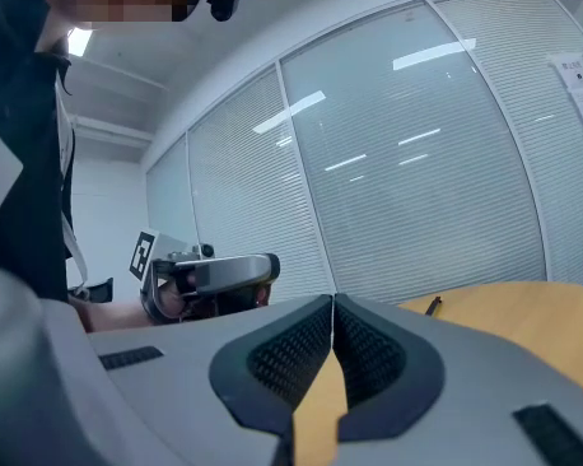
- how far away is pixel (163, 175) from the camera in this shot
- Pixel (163, 175) appears at a camera distance of 206 centimeters.
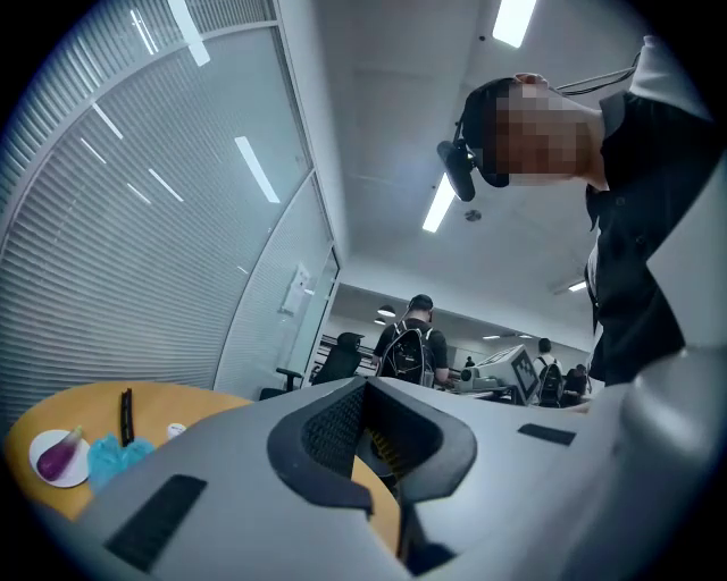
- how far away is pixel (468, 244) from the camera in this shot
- Pixel (468, 244) appears at a camera distance of 301 centimeters.
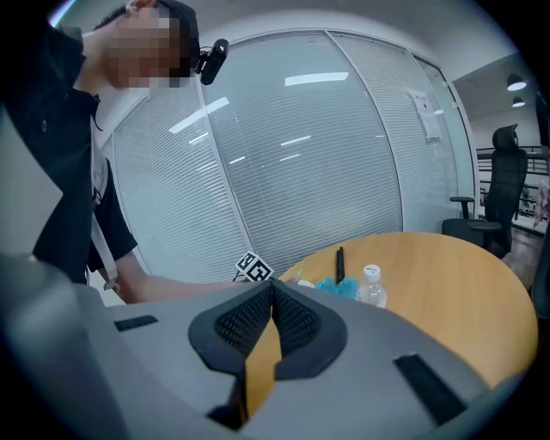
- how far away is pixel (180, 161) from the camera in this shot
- Pixel (180, 161) appears at a camera distance of 73 centimeters.
